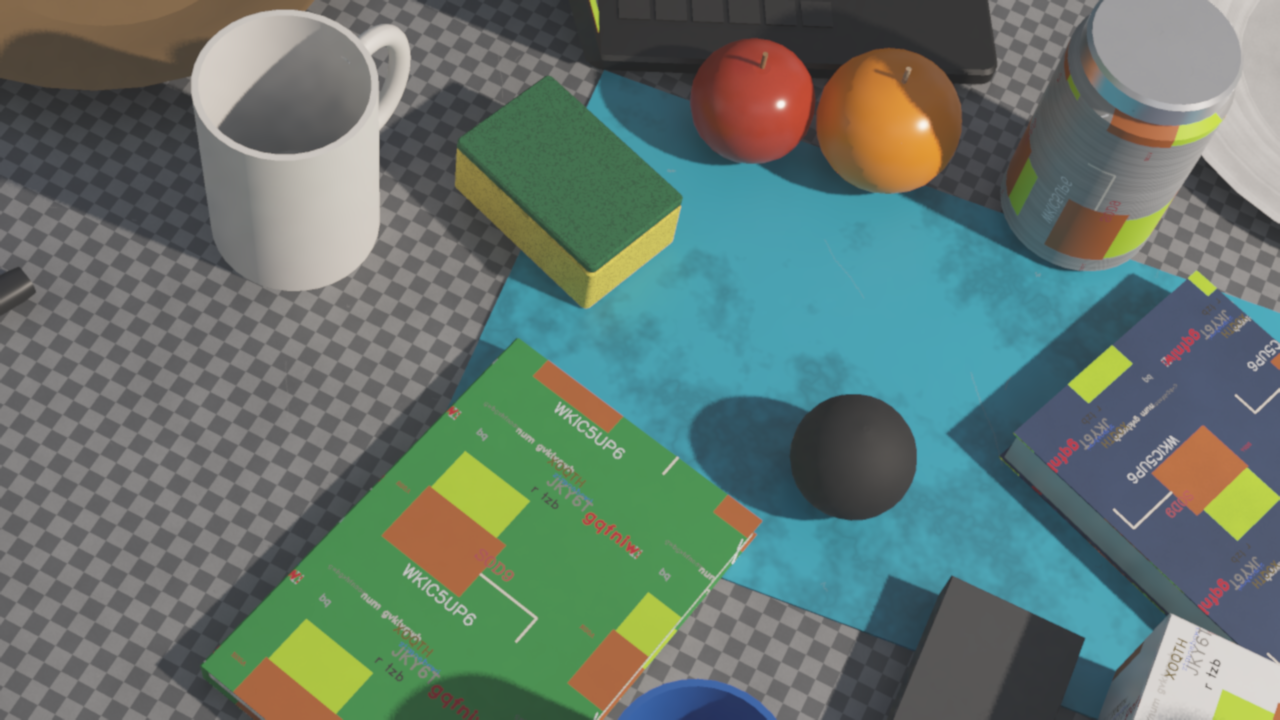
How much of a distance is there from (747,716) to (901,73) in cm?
33.8

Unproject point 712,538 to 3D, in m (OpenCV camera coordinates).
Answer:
(0.032, 0.079, 0.875)

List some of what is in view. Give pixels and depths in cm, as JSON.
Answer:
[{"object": "ball", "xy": [853, 457], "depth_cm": 86.0}, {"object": "jar", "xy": [1120, 129], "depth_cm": 87.9}]

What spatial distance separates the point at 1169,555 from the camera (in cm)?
88.6

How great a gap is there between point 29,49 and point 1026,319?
1.643ft

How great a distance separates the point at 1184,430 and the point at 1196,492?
0.103 feet

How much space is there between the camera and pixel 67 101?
0.967 meters

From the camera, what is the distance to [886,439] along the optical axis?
34.04 inches

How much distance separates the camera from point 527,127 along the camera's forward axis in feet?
3.083

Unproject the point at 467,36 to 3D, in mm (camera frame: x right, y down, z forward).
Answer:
(-88, -165, 1013)

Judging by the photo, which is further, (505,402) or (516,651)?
(505,402)

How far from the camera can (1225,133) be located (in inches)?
40.17

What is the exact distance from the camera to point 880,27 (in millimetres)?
1030

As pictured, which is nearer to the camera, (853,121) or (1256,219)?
(853,121)

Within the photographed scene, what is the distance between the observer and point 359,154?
86.3cm

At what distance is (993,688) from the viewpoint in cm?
84.9

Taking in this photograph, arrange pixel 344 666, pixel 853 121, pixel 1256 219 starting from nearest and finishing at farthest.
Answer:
pixel 344 666 → pixel 853 121 → pixel 1256 219

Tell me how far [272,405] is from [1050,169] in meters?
0.377
